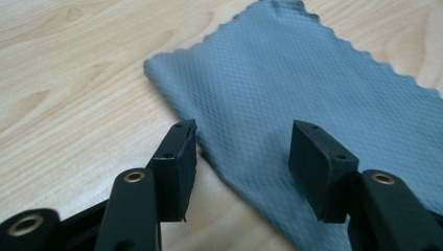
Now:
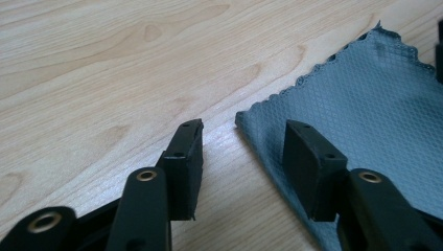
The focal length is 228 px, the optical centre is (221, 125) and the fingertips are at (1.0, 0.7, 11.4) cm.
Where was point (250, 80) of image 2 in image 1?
[162, 43]
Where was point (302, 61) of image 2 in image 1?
[210, 24]
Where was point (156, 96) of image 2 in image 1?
[75, 65]
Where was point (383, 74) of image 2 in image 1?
[281, 27]
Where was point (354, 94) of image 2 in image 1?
[257, 45]
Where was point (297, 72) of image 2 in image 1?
[204, 33]
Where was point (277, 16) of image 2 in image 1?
out of view
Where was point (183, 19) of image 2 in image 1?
[104, 0]
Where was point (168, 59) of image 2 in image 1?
[88, 34]
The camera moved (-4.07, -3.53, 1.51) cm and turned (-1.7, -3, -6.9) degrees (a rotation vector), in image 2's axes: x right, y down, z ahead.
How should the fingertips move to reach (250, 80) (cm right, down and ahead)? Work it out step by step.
Same point in image 1: (162, 43)
Lens distortion: small
With the camera's turn undone = (162, 43) rotated by (1.7, 3, 6.9) degrees = (185, 30)
Shift in x = 185 − 250 = -65 px
Pixels from centre = 185 − 221 = -36 px
Depth = (focal length × move right − pixels from centre × move ahead) ÷ shift = (228 × (-4.07) − (-36) × 1.51) ÷ (-65) = (-927.96 − (-54.36)) ÷ (-65) = -873.6 ÷ (-65) = 13.4 cm
Right of the camera = (x − centre x) × depth ÷ focal length = (250 − 221) × 13.4 ÷ 228 = 1.7 cm
Down from the camera = (y − centre y) × depth ÷ focal length = (80 − 125) × 13.4 ÷ 228 = -2.6 cm
From the fingertips = (right, down, depth) − fingertips = (1.7, -2.6, 13.4) − (1.0, 0.7, 11.4) = (0.7, -3.3, 2.0) cm
Between the fingers? no
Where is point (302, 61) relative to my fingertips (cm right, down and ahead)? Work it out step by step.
Same point in image 1: (210, 24)
Lens distortion: small
With the camera's turn undone = (210, 24) rotated by (1.7, 3, 6.9) degrees = (235, 16)
Shift in x = 235 − 302 = -67 px
Pixels from centre = 235 − 221 = 14 px
Depth = (focal length × move right − pixels from centre × move ahead) ÷ shift = (228 × (-4.07) − 14 × 1.51) ÷ (-67) = (-927.96 − 21.14) ÷ (-67) = -949.1 ÷ (-67) = 14.2 cm
Right of the camera = (x − centre x) × depth ÷ focal length = (302 − 221) × 14.2 ÷ 228 = 5.0 cm
Down from the camera = (y − centre y) × depth ÷ focal length = (61 − 125) × 14.2 ÷ 228 = -4.0 cm
From the fingertips = (right, down, depth) − fingertips = (5.0, -4.0, 14.2) − (1.0, 0.7, 11.4) = (4.0, -4.7, 2.8) cm
Between the fingers? no
